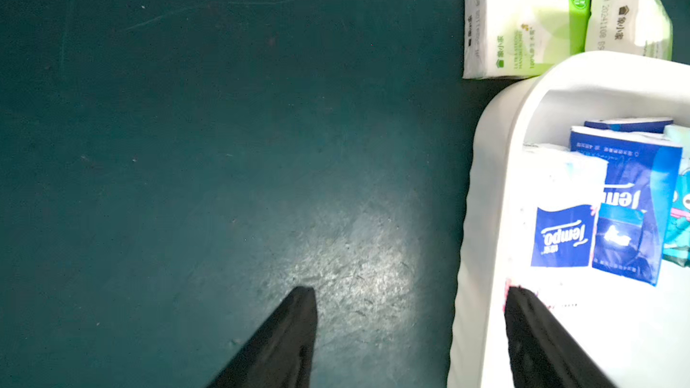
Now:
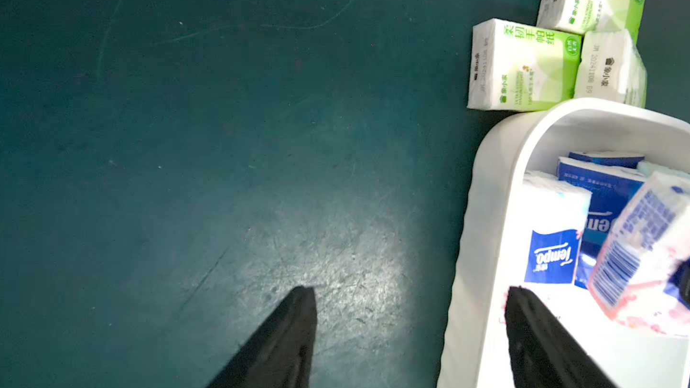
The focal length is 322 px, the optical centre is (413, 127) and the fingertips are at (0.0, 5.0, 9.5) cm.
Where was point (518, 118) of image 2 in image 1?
[518, 84]
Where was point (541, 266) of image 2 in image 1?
[550, 248]
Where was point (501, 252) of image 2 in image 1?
[500, 234]
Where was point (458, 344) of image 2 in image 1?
[464, 336]
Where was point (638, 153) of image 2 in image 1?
[665, 116]
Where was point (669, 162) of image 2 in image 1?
out of view
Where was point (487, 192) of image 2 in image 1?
[487, 170]
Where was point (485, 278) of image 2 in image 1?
[486, 264]
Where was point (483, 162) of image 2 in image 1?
[483, 137]
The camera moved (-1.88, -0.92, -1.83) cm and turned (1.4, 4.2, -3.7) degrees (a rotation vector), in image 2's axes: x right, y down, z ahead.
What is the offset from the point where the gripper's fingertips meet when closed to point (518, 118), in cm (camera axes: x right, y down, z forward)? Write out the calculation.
Match in image 1: (518, 84)
Lens distortion: small
Without the rotation = (518, 84) rotated by (-1.4, -4.2, 3.7) degrees = (494, 99)
Shift in x = 494 - 518 = -24 px
Pixels from centre = 494 - 413 = 81 px
Depth = (focal length · move right - pixels from centre · move ahead) / shift = (322 · (-1.88) - 81 · (-1.83)) / (-24) = (-605.36 - (-148.23)) / (-24) = -457.13 / (-24) = 19.0 cm
Right of the camera = (x - centre x) · depth / focal length = (518 - 413) · 19.0 / 322 = 6.2 cm
Down from the camera = (y - centre y) · depth / focal length = (118 - 127) · 19.0 / 322 = -0.5 cm
From the fingertips = (right, down, depth) - fingertips = (6.2, -0.5, 19.0) - (0.0, 5.0, 9.5) = (6.2, -5.5, 9.5) cm
Is that point where the fingertips would close? no
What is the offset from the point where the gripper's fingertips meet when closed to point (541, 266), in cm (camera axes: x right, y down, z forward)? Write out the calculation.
Match in image 1: (550, 248)
Lens distortion: small
Without the rotation = (550, 248) rotated by (-1.4, -4.2, 3.7) degrees = (516, 261)
Shift in x = 516 - 541 = -25 px
Pixels from centre = 516 - 413 = 103 px
Depth = (focal length · move right - pixels from centre · move ahead) / shift = (322 · (-1.88) - 103 · (-1.83)) / (-25) = (-605.36 - (-188.49)) / (-25) = -416.87 / (-25) = 16.7 cm
Right of the camera ≈ 6.6 cm
Down from the camera ≈ 6.8 cm
From the fingertips = (right, down, depth) - fingertips = (6.6, 6.8, 16.7) - (0.0, 5.0, 9.5) = (6.6, 1.8, 7.2) cm
Is that point where the fingertips would close? no
